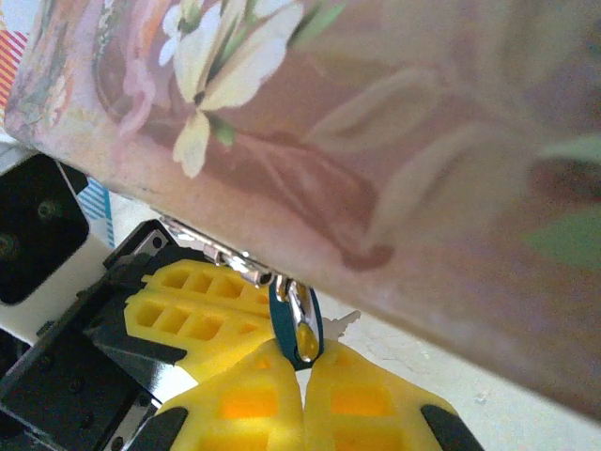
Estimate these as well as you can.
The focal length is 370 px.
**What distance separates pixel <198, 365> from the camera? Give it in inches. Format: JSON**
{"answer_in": 4.6}

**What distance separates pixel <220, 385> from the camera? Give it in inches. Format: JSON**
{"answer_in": 2.7}

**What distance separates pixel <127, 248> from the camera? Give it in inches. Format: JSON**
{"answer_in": 7.1}

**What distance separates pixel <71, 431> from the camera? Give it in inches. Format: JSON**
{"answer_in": 5.3}

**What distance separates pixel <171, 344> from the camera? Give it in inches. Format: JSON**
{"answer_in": 4.9}

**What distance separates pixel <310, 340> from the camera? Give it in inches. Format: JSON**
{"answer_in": 3.1}

